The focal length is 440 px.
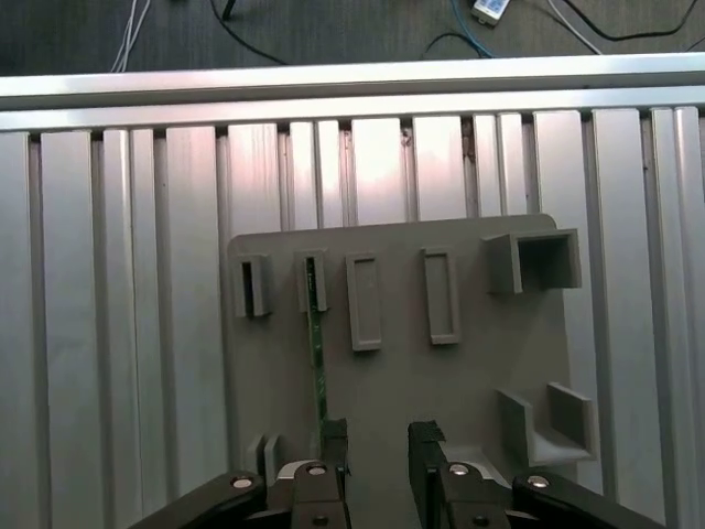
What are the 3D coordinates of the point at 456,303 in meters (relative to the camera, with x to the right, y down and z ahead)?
(0.063, 0.019, 0.259)

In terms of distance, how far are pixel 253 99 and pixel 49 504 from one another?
28.8 cm

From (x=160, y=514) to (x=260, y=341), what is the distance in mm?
176

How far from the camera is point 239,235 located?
27.1 centimetres

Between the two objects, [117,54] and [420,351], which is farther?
[117,54]

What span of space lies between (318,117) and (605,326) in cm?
22.9

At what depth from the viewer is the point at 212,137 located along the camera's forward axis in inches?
10.98

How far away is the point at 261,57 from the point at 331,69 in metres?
0.965

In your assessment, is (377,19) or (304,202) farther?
(377,19)

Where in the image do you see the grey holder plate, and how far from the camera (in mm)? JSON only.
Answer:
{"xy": [475, 374], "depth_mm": 269}

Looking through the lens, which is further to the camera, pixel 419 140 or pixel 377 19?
pixel 377 19

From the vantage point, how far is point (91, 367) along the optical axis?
271mm

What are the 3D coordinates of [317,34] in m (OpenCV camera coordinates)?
(-0.085, -0.612, 1.123)

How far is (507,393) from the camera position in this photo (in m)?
0.258

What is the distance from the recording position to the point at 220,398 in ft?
0.894

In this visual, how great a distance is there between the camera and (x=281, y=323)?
0.877 feet

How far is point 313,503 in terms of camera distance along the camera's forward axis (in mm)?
96

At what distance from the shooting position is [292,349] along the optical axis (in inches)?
10.51
